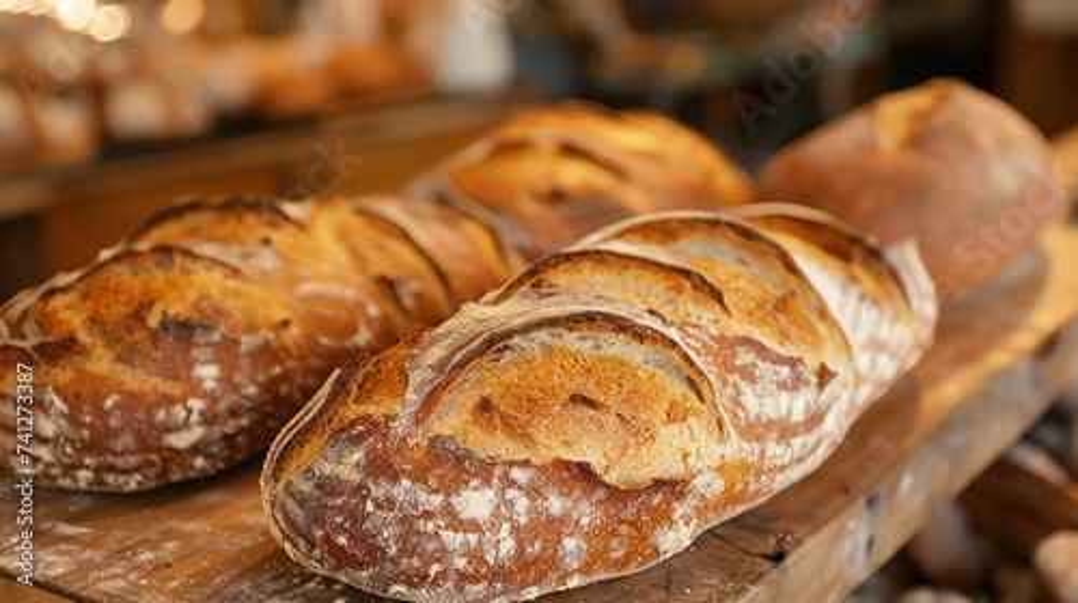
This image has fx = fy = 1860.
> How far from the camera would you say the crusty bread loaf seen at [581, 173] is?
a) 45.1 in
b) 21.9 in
a) 45.1 in
